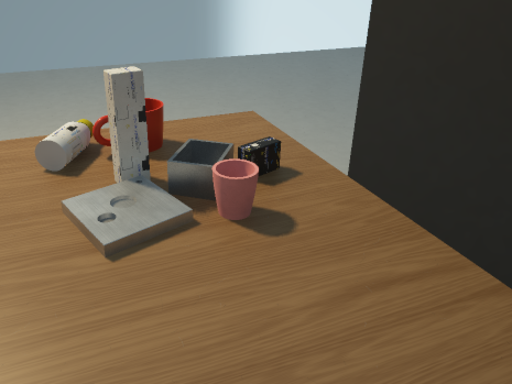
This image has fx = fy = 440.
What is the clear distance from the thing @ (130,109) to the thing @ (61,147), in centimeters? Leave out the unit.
6.8
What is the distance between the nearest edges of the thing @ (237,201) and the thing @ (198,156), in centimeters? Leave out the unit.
0.6
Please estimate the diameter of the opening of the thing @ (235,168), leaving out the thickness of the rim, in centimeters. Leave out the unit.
4.0
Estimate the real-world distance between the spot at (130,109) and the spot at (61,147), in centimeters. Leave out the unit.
12.0
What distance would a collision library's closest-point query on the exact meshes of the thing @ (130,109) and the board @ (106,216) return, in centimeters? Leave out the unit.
0.4
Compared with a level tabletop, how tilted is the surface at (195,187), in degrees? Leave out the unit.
90
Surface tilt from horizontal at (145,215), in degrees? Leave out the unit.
0
